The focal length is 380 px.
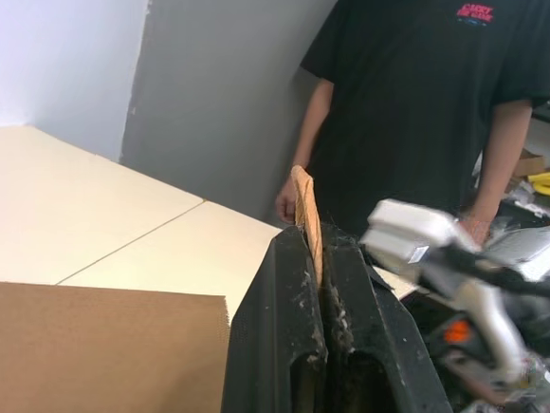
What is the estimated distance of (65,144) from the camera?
693 millimetres

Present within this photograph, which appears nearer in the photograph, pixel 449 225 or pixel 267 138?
pixel 449 225

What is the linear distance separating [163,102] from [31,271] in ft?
2.160

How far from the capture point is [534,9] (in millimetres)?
705

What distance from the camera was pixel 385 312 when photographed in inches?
2.56

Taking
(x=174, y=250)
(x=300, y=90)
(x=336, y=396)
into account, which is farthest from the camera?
(x=300, y=90)

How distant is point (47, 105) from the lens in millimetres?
730

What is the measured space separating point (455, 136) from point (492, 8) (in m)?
0.250

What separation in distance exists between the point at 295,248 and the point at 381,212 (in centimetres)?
10.3

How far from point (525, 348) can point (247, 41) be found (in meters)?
0.857

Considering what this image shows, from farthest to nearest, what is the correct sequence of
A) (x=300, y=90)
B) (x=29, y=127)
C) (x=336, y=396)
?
(x=300, y=90) > (x=29, y=127) > (x=336, y=396)

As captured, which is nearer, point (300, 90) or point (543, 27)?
point (543, 27)

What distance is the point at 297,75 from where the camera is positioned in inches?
35.31

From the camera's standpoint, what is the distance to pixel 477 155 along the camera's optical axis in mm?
817

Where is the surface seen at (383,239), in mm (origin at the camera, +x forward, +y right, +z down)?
(157, 46, 14)

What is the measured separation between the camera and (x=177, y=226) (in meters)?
0.533

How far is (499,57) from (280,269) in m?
0.860

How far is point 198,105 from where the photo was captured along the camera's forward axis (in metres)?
0.926

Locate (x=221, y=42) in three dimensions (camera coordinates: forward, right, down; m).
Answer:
(0.876, -0.126, -0.388)

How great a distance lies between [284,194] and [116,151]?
17.79 inches

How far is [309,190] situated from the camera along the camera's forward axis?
0.287 ft

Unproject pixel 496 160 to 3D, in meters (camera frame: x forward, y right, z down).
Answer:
(0.818, 0.493, -0.102)
